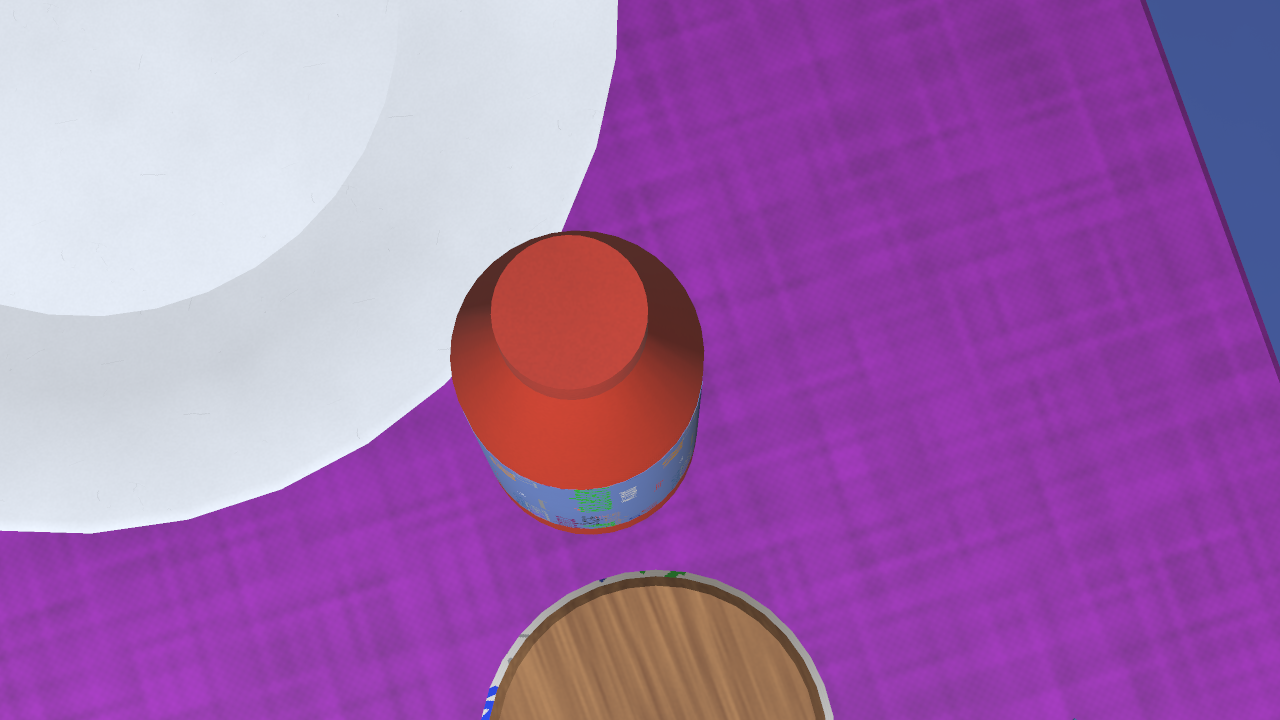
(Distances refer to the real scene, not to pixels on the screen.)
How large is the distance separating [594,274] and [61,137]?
21.8 centimetres

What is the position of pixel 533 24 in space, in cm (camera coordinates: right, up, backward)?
(-2.7, 8.4, -65.0)

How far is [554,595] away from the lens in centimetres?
64.2

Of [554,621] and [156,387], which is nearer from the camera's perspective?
[554,621]

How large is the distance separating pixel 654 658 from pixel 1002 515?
171 millimetres

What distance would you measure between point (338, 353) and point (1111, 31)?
21.4 centimetres

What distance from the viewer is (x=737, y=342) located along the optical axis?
65.2 cm

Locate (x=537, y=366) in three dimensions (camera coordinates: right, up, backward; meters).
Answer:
(-0.019, -0.001, -0.491)

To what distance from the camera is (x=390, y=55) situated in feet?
2.168

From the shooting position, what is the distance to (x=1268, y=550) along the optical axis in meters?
0.642

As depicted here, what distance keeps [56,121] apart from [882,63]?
21.1cm

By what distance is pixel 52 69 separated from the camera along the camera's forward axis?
26.02 inches

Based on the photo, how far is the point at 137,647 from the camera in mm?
640

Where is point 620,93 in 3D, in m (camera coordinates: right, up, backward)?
(-0.005, 0.068, -0.663)

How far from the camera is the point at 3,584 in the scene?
2.109ft

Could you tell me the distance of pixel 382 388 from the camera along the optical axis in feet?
2.067

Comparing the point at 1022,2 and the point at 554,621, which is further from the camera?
the point at 1022,2

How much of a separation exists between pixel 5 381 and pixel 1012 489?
0.826 ft

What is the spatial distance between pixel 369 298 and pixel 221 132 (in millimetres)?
60

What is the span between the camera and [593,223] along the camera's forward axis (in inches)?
25.88

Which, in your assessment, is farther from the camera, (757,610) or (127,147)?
(127,147)
